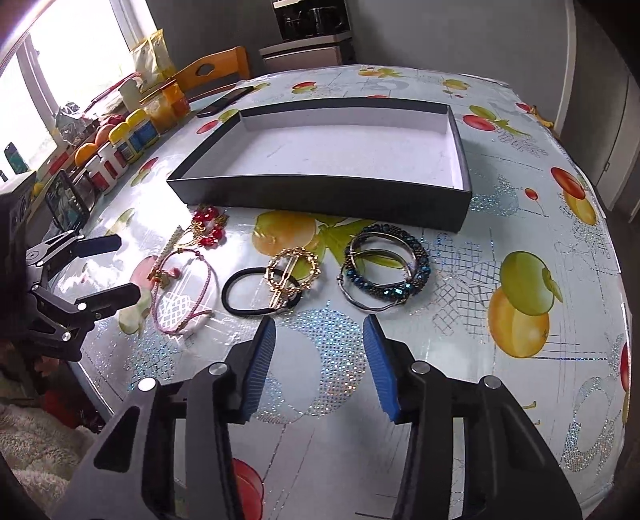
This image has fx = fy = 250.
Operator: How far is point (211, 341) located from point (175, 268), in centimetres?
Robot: 8.5 centimetres.
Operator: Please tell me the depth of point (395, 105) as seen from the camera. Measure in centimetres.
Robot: 23.8 centimetres.
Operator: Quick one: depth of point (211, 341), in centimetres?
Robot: 15.8 centimetres.
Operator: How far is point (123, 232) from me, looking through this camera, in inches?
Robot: 10.8 inches.
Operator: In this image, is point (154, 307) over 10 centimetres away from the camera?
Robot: Yes.
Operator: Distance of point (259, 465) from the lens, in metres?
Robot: 0.105 metres.
